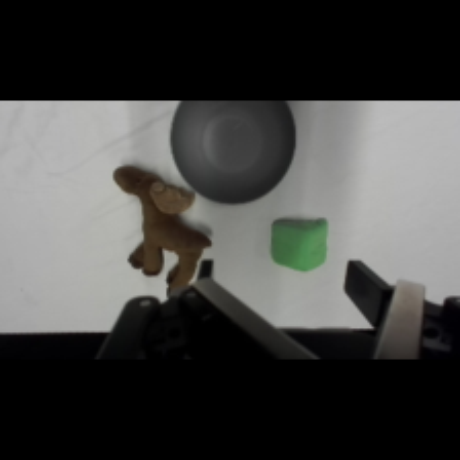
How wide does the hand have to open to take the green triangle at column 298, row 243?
roughly 9.8 cm
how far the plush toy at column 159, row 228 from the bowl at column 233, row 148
roughly 17.2 cm
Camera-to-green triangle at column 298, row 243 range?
roughly 42.1 cm
